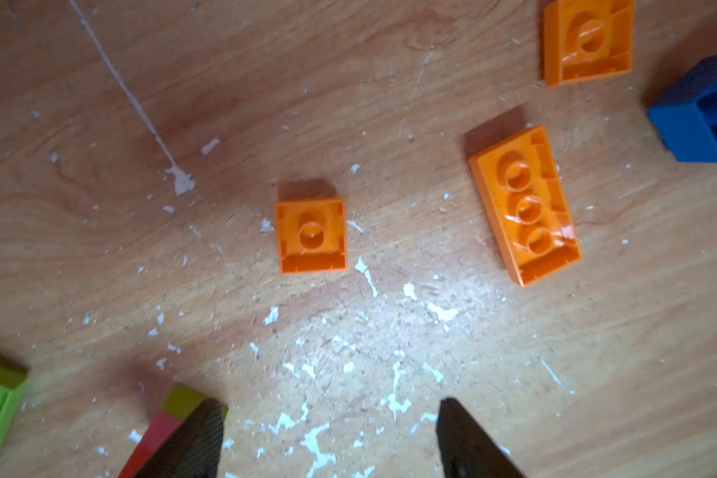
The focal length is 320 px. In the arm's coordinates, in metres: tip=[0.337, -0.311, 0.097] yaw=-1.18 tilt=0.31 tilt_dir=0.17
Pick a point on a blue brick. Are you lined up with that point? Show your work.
Blue brick: at (699, 113)
Going straight down, the gripper lands at: (316, 311)
Gap right in the image ≈ 0.162 m
Gap up in the image ≈ 0.089 m
Image right, in the arm's axes = (cos(yaw), sin(yaw)) = (cos(-1.18), sin(-1.18)) = (0.381, -0.925)
Image up, in the arm's axes = (-sin(yaw), cos(yaw)) = (0.925, 0.381)
Move = gap right * image right + gap up * image up = 0.162 * (0.381, -0.925) + 0.089 * (0.925, 0.381) = (0.144, -0.116) m
New position = tip + move = (0.337, -0.311) + (0.144, -0.116) = (0.481, -0.427) m
Length of the move = sqrt(0.144^2 + (-0.116)^2) = 0.185 m
Lined up (within 0.02 m)? 0.185 >= 0.02, so no
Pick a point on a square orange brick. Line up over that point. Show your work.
Square orange brick: at (587, 21)
Going straight down, the gripper lands at: (316, 311)
Gap right in the image ≈ 0.113 m
Gap up in the image ≈ 0.123 m
Image right, in the arm's axes = (cos(yaw), sin(yaw)) = (cos(-1.18), sin(-1.18)) = (0.381, -0.925)
Image up, in the arm's axes = (-sin(yaw), cos(yaw)) = (0.925, 0.381)
Move = gap right * image right + gap up * image up = 0.113 * (0.381, -0.925) + 0.123 * (0.925, 0.381) = (0.157, -0.058) m
New position = tip + move = (0.337, -0.311) + (0.157, -0.058) = (0.494, -0.369) m
Length of the move = sqrt(0.157^2 + (-0.058)^2) = 0.167 m
Lined up to begin with (within 0.02 m)? 0.167 >= 0.02, so no
